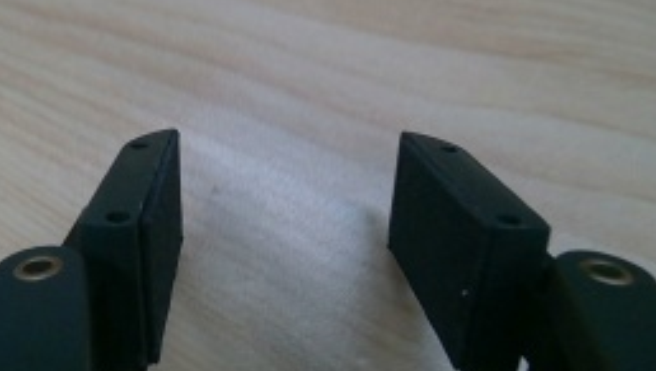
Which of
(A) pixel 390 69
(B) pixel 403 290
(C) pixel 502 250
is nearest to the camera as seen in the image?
(C) pixel 502 250

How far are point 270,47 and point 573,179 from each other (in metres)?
0.074

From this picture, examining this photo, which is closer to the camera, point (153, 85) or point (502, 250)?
point (502, 250)

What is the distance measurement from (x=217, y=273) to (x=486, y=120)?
7.0 centimetres

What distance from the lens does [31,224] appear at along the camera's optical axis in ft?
0.353

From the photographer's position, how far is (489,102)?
0.134 metres

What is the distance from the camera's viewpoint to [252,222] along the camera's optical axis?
11.4 centimetres

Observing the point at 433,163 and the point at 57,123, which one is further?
the point at 57,123

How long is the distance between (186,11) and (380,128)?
0.189 feet

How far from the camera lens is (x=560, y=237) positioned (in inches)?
4.79

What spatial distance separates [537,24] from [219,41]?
0.262 feet

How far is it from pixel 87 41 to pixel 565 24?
0.394 ft

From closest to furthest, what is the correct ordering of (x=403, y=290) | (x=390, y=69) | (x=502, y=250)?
(x=502, y=250)
(x=403, y=290)
(x=390, y=69)

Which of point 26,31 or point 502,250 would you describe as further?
point 26,31

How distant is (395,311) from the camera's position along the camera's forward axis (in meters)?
0.110

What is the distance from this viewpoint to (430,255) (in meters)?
0.087

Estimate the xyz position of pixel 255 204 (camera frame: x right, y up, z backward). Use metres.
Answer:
(-0.015, -0.004, -0.116)

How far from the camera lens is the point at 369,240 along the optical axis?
116 mm

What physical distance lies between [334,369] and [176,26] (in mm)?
88

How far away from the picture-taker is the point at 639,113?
0.137 metres

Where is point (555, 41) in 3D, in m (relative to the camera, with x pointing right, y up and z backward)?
(0.055, 0.036, -0.144)

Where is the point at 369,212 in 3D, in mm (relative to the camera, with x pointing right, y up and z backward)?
(8, -5, -118)

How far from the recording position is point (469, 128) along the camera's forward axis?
0.427 feet
